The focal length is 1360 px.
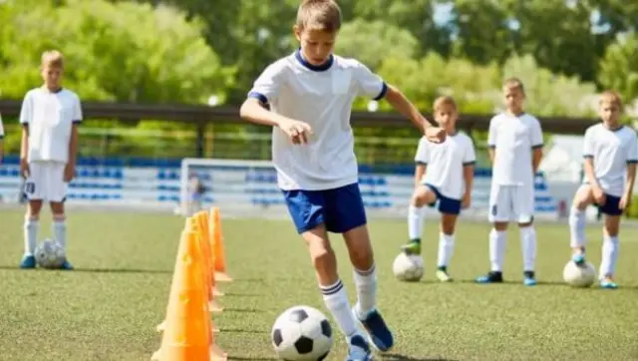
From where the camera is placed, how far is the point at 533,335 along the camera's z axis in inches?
342

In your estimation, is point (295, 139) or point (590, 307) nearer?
point (295, 139)

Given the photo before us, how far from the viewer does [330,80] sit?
24.5 ft

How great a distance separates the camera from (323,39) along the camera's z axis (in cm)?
722

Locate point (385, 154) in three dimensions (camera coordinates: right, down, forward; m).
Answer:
(2.27, -0.90, 46.47)

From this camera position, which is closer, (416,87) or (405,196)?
(405,196)

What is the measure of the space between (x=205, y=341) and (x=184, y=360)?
17cm

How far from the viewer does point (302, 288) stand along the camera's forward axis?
11977 mm

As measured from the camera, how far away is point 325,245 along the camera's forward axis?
289 inches

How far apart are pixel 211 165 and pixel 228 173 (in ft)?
1.81

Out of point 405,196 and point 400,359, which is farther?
point 405,196

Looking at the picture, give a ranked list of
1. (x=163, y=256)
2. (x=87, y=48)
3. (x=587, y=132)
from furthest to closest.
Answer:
1. (x=87, y=48)
2. (x=163, y=256)
3. (x=587, y=132)

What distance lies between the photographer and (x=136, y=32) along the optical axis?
67.9 metres

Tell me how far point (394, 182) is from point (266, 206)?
13.5 ft

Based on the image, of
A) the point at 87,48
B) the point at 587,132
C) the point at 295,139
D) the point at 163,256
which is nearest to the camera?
the point at 295,139

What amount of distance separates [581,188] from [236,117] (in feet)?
77.1

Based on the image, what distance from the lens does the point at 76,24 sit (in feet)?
206

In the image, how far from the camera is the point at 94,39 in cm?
6294

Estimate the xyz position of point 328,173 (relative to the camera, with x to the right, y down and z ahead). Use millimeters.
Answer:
(52, -41, 7422)

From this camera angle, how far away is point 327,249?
24.1 ft

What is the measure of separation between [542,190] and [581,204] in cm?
2282

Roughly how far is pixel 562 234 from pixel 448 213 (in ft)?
41.7

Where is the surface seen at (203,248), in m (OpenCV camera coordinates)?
(-0.87, 0.51, 10.23)
